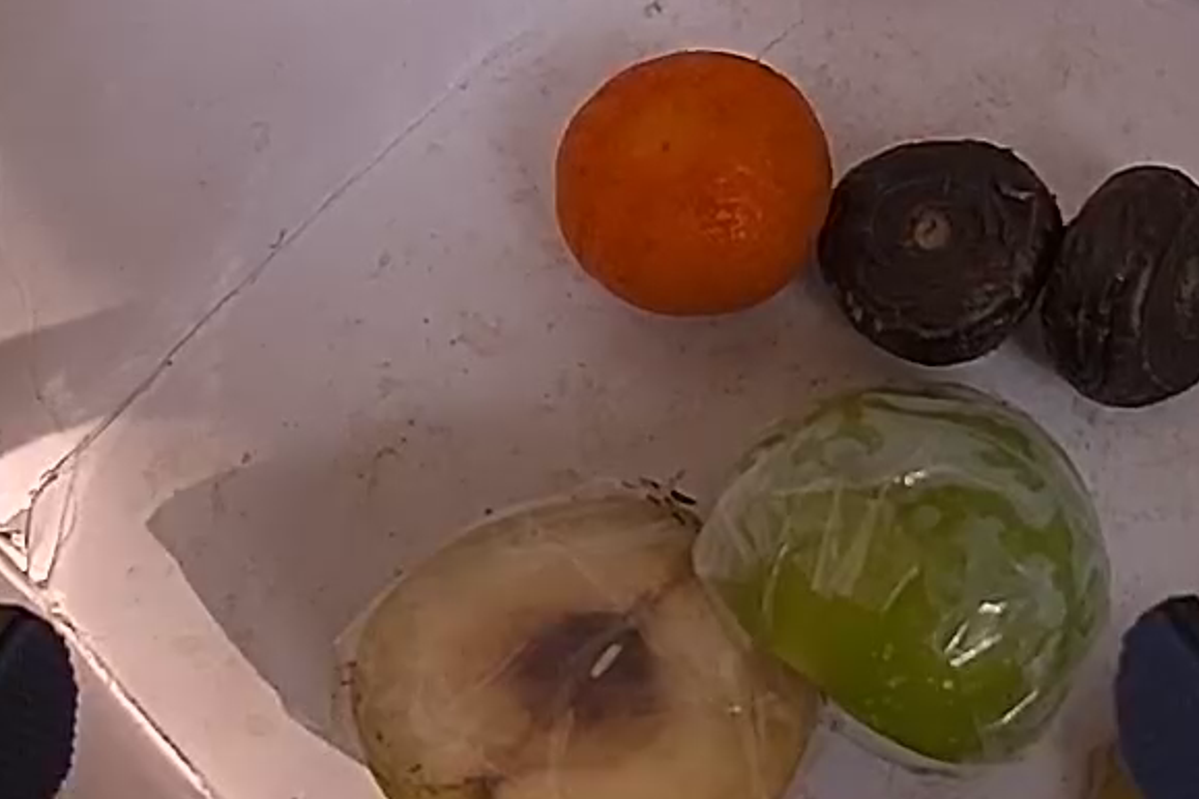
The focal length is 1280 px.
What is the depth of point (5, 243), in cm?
19.0
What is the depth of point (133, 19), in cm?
19.2
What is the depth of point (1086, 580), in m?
0.154
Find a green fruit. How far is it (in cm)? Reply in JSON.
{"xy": [910, 549], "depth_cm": 14.9}
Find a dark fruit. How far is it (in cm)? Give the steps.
Location: (932, 251)
Opposite edges: (829, 207), (1041, 286)
Size in pixels = sqrt((1041 - 829)**2 + (286 - 207)**2) = 226 px
Physical size ~ 3.7 cm
Depth = focal length * physical size / size in pixels = 1280 * 3.7 / 226 = 21.0 cm
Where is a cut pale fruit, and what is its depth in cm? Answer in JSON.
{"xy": [553, 698], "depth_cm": 16.0}
